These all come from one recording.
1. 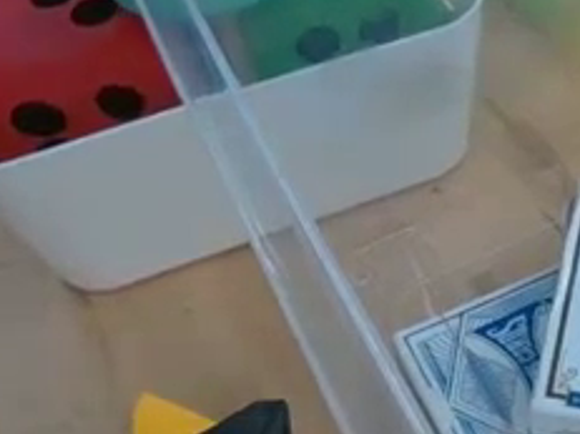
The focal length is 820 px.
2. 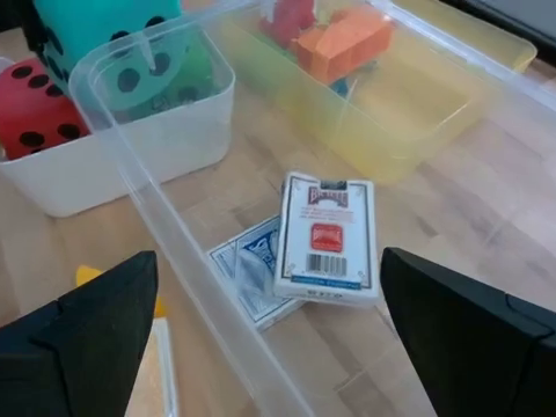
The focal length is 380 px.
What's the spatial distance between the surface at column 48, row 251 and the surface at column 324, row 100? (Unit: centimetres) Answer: About 26.2 centimetres.
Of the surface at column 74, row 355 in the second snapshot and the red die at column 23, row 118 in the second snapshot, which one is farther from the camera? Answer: The red die at column 23, row 118 in the second snapshot.
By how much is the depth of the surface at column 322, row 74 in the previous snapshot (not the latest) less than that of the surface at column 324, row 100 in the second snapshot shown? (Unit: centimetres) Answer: 4.5 centimetres.
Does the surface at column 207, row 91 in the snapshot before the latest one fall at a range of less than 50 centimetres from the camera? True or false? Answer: True.
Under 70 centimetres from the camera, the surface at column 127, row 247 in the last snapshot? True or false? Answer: True.
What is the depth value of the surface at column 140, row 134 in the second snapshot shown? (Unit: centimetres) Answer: About 27.2 centimetres.
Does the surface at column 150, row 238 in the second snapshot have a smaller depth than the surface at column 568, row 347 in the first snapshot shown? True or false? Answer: False.
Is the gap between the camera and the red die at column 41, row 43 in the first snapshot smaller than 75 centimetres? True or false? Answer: True.
